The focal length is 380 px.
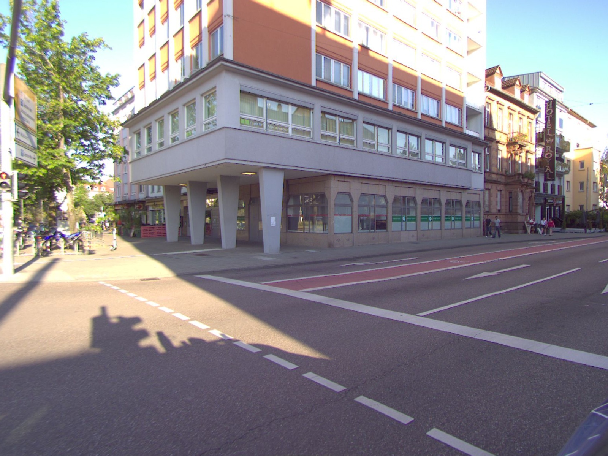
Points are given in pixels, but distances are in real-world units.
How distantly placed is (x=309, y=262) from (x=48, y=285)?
8996mm

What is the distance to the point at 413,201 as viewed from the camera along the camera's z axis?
26.9m

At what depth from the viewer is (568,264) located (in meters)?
13.2

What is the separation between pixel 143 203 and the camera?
43687 mm

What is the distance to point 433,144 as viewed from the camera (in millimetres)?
27850

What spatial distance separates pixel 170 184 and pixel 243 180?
6.37 metres

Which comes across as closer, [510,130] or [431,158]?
[431,158]

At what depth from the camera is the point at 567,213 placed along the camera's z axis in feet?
162

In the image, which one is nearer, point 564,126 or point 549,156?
point 549,156

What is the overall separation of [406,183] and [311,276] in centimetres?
1658

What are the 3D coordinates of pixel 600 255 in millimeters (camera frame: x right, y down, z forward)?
(12825, 1123, 16472)

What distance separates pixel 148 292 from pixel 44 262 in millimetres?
9600

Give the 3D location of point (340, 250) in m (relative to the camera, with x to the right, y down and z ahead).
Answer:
(1.79, 1.10, 18.73)

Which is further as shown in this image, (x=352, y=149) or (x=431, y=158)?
(x=431, y=158)

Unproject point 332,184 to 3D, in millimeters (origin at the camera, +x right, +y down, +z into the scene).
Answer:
(1563, -2303, 20895)

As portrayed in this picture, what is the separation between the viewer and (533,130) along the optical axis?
4153 cm

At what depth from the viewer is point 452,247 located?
73.5ft

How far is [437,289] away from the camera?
28.4 feet

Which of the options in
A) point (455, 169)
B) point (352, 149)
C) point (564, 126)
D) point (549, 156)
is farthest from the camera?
point (564, 126)

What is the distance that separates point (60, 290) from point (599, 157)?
6490 centimetres

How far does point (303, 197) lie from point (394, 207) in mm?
6905

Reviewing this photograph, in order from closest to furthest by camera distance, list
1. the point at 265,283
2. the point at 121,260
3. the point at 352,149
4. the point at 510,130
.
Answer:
the point at 265,283 → the point at 121,260 → the point at 352,149 → the point at 510,130

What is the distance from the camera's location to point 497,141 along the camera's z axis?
35.2 meters
